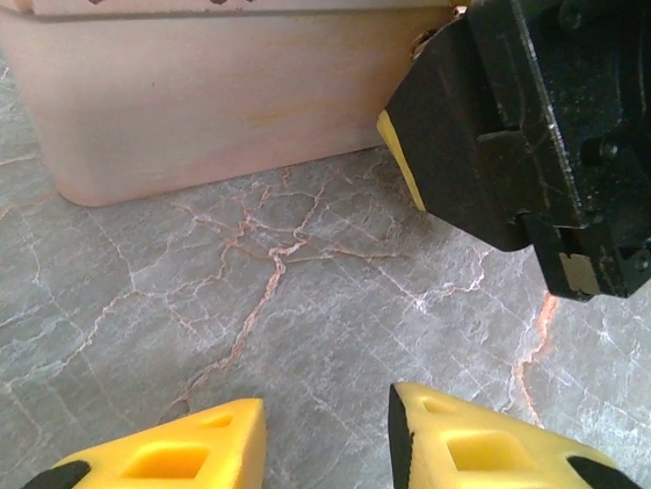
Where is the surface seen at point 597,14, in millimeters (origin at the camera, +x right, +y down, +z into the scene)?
(45, -38, 75)

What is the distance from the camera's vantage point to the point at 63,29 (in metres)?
0.089

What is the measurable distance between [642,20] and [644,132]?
2.0cm

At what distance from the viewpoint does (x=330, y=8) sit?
0.372 feet

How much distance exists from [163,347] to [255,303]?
0.031 meters

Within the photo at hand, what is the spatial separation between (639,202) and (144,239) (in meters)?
0.133

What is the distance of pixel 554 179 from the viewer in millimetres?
82

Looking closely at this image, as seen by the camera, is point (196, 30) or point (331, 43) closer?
point (196, 30)

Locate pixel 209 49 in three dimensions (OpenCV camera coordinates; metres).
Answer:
(-0.028, -0.047, 0.109)

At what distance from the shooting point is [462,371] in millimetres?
155

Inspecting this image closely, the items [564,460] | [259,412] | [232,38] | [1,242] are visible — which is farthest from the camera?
[1,242]

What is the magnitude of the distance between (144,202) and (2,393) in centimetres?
6.7

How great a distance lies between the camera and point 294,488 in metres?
0.124

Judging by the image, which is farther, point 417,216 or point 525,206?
point 417,216

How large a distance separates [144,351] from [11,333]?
35 millimetres

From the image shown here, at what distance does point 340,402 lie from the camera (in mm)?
139

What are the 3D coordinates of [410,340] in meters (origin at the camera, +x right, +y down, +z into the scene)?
(0.029, 0.033, 0.155)

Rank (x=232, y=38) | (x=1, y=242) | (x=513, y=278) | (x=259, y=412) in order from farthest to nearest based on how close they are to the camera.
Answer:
(x=513, y=278) → (x=1, y=242) → (x=232, y=38) → (x=259, y=412)

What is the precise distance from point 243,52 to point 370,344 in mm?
96

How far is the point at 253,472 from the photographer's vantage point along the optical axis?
0.083m

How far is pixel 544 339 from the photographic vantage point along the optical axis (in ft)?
0.559

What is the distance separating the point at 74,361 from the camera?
12.4cm
